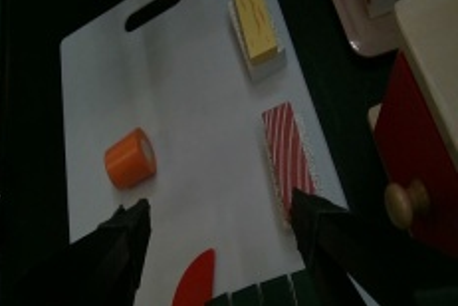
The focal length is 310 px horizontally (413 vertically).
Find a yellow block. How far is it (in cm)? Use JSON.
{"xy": [250, 6], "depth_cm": 29.1}
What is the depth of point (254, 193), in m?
0.274
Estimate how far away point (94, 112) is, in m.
0.359
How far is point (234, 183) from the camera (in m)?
0.283
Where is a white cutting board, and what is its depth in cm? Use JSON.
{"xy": [181, 78], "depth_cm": 33.1}
